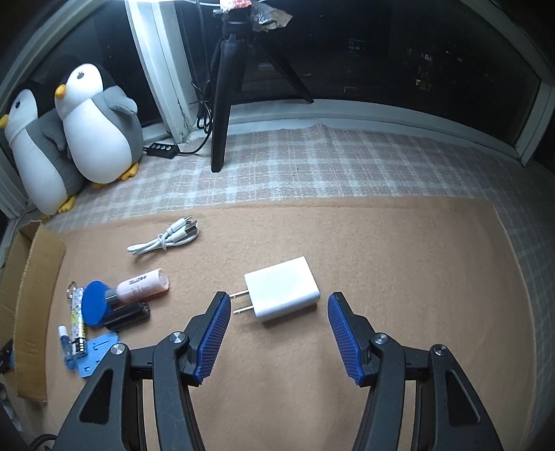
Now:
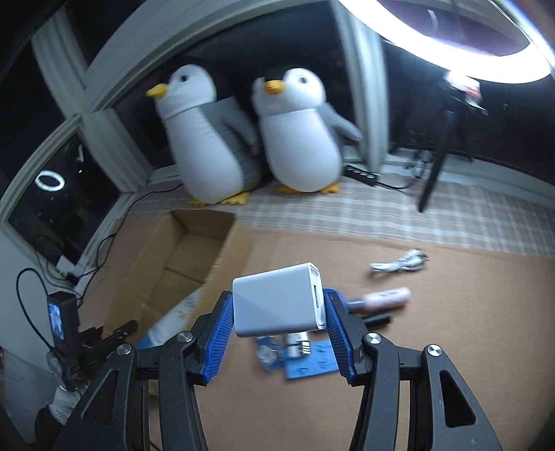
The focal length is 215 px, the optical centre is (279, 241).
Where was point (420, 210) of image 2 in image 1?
[216, 169]
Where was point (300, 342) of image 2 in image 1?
[78, 340]
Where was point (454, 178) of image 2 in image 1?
[282, 125]
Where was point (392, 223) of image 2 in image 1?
[175, 193]
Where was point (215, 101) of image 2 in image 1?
[37, 118]
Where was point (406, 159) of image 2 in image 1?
hidden
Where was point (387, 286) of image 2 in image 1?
[151, 270]
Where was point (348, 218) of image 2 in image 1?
[135, 200]
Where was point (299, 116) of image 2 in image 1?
[79, 111]
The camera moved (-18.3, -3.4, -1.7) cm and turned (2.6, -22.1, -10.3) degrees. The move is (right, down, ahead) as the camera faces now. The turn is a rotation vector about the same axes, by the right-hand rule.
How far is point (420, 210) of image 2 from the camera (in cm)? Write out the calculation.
Match in image 1: (216, 169)
Lens distortion: too large to triangulate
Depth: about 27.5 cm
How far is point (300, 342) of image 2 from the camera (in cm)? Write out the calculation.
Match in image 1: (78, 340)
Lens distortion: too large to triangulate
Depth: about 21.1 cm
